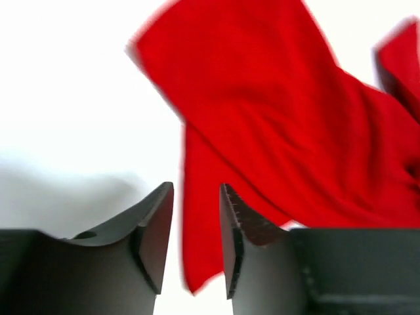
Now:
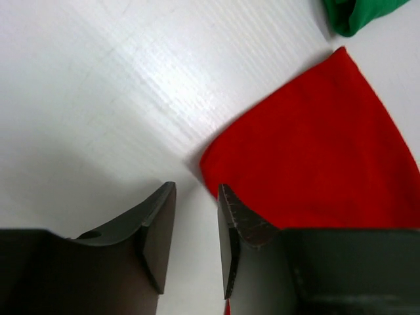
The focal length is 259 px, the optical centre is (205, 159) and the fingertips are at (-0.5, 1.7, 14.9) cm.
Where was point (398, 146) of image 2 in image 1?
[318, 38]
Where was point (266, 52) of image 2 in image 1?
out of view
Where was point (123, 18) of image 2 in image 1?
out of view
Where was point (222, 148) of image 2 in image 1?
[155, 36]
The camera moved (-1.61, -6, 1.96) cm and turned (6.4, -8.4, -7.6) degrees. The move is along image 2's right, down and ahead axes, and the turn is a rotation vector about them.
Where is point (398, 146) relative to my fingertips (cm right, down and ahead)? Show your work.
In image 1: (318, 38)
Lens distortion: small
Without the rotation = (318, 38) rotated by (-6.4, 8.4, 7.6) degrees = (375, 82)
Parallax in y = 82 - 146 = -64 px
Pixels from centre = 82 - 159 = -77 px
Depth = (focal length · move down - pixels from centre · move ahead) / parallax = (259 · (-6) - (-77) · 1.96) / (-64) = (-1554 - (-150.92)) / (-64) = -1403.08 / (-64) = 21.9 cm
Right of the camera ≈ 16.6 cm
Down from the camera ≈ -1.1 cm
From the fingertips = (right, down, depth) - fingertips = (16.6, -1.1, 21.9) - (-0.5, 1.7, 14.9) = (17.1, -2.8, 7.0) cm
Is that point where the fingertips would close? no
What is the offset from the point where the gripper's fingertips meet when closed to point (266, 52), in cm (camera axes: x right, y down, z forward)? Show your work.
In image 1: out of view, so can't triangulate
Estimated depth ≈ 17.2 cm
Right of the camera = (x - centre x) · depth / focal length = (266 - 205) · 17.2 / 259 = 4.1 cm
Down from the camera = (y - centre y) · depth / focal length = (52 - 159) · 17.2 / 259 = -7.1 cm
From the fingertips = (right, down, depth) - fingertips = (4.1, -7.1, 17.2) - (-0.5, 1.7, 14.9) = (4.6, -8.8, 2.3) cm
Is that point where the fingertips would close? no
